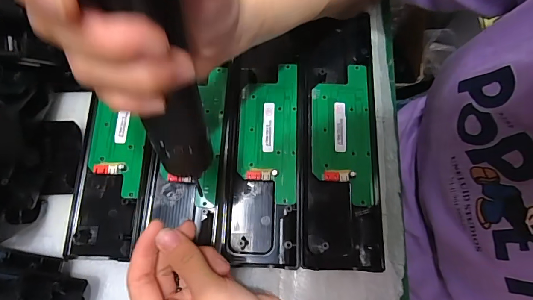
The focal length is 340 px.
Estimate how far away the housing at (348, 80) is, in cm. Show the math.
Edges: (343, 21), (341, 270)
Real span ≈ 23.5 cm
Apparent span = √((343 − 341)² + (270 − 21)²) = 249 px
Depth = focal length × real span ÷ apparent span = 340 × 23.5 ÷ 249 = 32.1 cm
